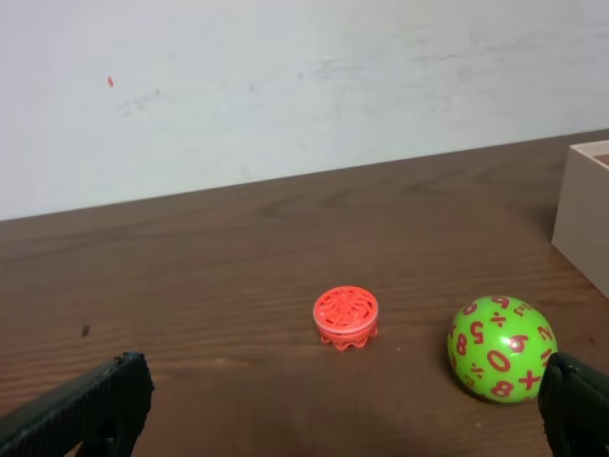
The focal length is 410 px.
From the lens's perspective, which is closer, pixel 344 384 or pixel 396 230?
pixel 344 384

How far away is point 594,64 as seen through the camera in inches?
21.48

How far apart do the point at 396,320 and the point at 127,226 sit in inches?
15.01

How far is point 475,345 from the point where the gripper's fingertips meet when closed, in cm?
17.2

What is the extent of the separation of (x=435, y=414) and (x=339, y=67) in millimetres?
435

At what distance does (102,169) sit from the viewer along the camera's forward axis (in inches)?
23.39

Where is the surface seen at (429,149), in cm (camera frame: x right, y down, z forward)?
(18.6, -11.8, 59.8)

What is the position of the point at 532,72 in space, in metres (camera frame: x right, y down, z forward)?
(0.319, -0.218, 0.548)

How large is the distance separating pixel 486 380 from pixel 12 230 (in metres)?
0.63

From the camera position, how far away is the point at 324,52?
0.53 meters

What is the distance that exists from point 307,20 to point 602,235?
0.40 metres

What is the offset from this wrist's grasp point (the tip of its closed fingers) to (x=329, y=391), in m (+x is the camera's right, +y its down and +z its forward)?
(0.011, 0.080, 0.193)

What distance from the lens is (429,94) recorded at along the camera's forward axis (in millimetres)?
559

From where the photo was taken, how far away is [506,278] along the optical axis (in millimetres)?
355

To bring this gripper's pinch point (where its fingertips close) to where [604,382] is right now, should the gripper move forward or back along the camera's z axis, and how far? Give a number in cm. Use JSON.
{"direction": "back", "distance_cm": 2.1}

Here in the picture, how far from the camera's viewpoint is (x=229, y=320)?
36.9 cm

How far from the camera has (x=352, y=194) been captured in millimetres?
535

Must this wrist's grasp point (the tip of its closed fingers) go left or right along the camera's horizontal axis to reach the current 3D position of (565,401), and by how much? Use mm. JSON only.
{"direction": "right", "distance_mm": 51}

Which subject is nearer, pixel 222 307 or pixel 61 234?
pixel 222 307

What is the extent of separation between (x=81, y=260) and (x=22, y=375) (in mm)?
168

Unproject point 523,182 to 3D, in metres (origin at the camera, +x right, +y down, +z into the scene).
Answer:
(0.277, -0.059, 0.498)

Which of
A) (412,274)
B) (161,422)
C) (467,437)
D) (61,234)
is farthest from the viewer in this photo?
(61,234)

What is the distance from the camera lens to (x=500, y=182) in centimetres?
50.7

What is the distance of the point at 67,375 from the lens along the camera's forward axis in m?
0.34

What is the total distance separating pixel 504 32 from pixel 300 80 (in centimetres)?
27.8

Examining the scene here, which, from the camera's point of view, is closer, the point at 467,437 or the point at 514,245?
the point at 467,437

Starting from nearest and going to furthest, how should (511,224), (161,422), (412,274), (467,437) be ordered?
1. (467,437)
2. (161,422)
3. (412,274)
4. (511,224)
